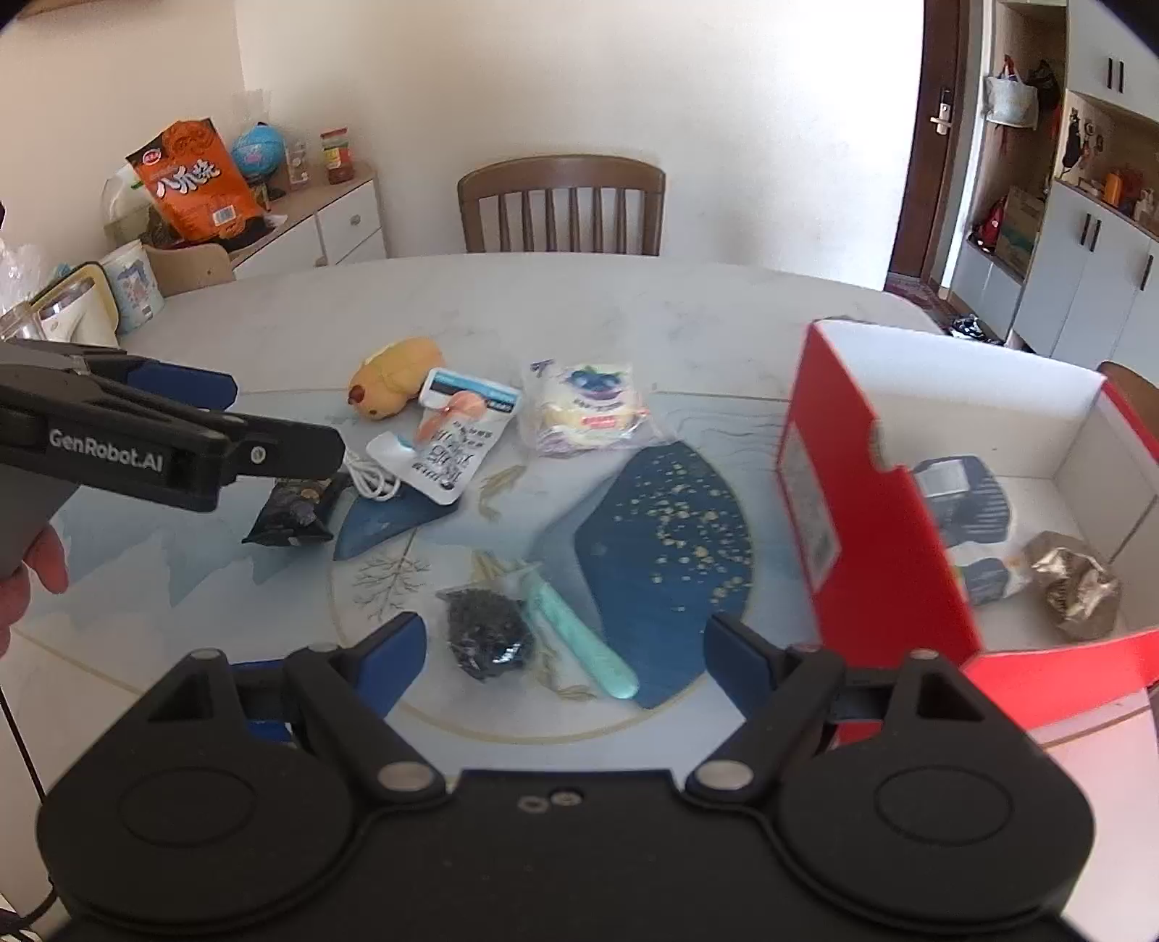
nearer item, the white printed pouch at (445,442) vs the dark scouring ball at (487,635): the dark scouring ball
object width the dark scouring ball at (487,635): 35 millimeters
